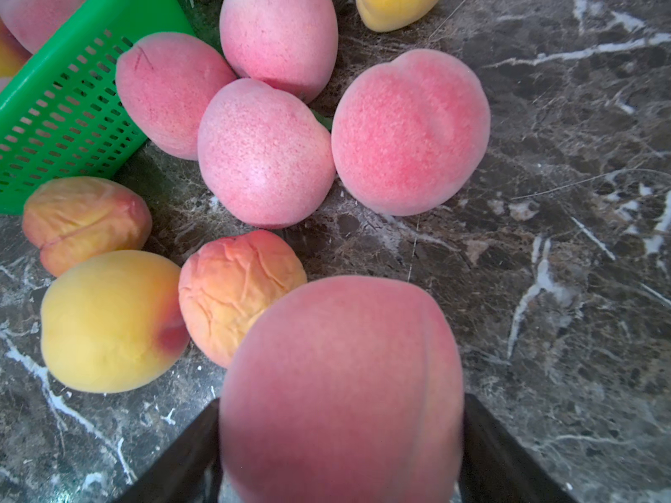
**Distance from camera to the surface at column 528, row 155 minus distance to the surface at column 437, row 144: what is it?
1) 0.052 metres 2) 0.025 metres**
1

**how far away is the surface at column 505, row 106 from the camera in this shot
1) 0.185 metres 2) 0.563 metres 3) 0.268 metres 4) 0.388 metres**
1

**So how far is the surface at column 437, row 144 from the surface at column 505, row 106?
1) 0.102 metres 2) 0.201 metres 3) 0.052 metres 4) 0.394 metres**
1

**The surface at column 568, row 229 or the surface at column 235, row 272: which one is nearer the camera?
1) the surface at column 568, row 229 2) the surface at column 235, row 272**
2

**What's the camera depth reading for the surface at column 37, row 291?
1) 0.581 metres 2) 0.271 metres**
2

**In this picture, how far from the camera is the surface at column 644, row 177?
1) 0.158 metres 2) 0.016 metres 3) 0.073 metres 4) 0.034 metres**
1

